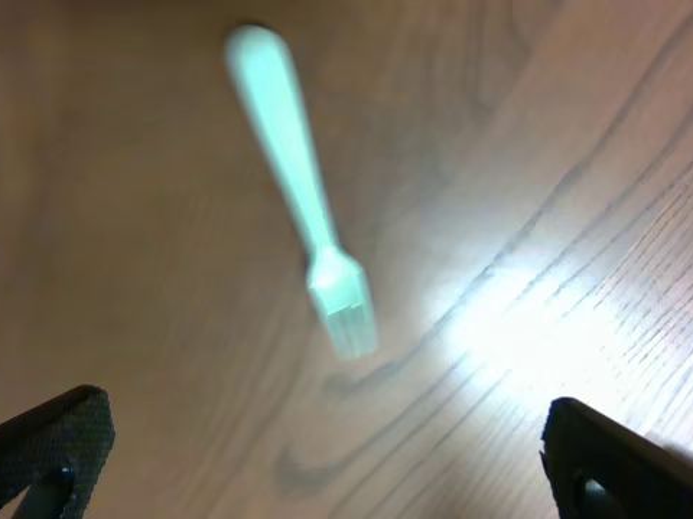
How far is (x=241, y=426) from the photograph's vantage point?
270 mm

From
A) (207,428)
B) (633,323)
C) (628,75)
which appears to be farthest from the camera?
(207,428)

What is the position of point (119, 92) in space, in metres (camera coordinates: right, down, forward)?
(-0.100, -0.073, 0.200)

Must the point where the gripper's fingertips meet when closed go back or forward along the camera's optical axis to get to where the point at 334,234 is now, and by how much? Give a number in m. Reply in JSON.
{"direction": "forward", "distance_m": 0.132}

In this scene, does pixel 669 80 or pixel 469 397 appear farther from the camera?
pixel 469 397

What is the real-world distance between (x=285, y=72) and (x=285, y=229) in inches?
2.80

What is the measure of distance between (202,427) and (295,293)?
104 mm

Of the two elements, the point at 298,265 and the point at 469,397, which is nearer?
the point at 298,265

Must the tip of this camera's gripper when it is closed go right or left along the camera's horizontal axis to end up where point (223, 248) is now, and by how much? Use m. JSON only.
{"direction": "left", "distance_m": 0.056}

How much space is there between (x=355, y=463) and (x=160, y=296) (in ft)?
0.498

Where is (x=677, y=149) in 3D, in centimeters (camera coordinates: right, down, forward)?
(14.8, -5.0, 21.5)

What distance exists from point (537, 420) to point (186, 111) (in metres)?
0.248

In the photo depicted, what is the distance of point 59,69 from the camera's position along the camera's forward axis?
196 mm

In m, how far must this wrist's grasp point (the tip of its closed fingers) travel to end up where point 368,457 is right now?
0.205

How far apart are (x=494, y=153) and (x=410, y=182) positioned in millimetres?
39

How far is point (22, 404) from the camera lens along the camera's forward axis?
26.2cm

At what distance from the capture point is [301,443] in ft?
0.904

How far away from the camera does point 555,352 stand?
0.837ft

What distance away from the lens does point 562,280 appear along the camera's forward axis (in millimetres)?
239

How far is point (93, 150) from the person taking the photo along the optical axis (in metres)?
0.209

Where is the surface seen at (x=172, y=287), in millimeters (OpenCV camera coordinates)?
(-89, 14, 236)

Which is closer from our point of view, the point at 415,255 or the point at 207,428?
the point at 415,255

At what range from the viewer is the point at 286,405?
0.869ft

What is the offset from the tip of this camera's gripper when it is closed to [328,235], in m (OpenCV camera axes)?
(-0.004, -0.046, 0.132)

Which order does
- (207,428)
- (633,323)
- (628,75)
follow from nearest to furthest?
(628,75)
(633,323)
(207,428)

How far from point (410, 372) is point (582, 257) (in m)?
0.105

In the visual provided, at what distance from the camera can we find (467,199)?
22.2cm
